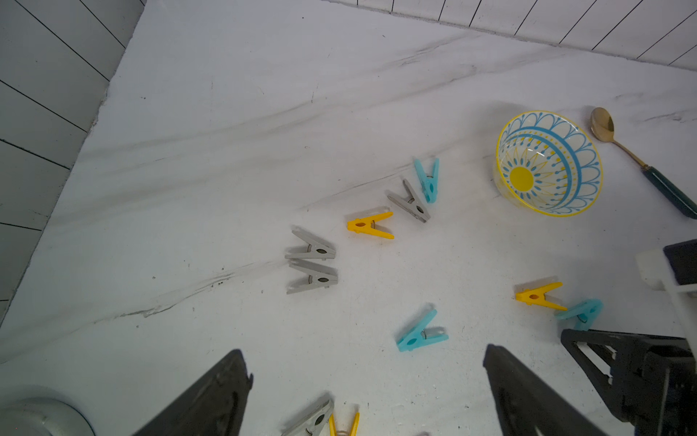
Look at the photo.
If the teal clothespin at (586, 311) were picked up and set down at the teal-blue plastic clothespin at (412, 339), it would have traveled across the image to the left.
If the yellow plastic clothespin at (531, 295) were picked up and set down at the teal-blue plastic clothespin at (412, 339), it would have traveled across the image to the left.
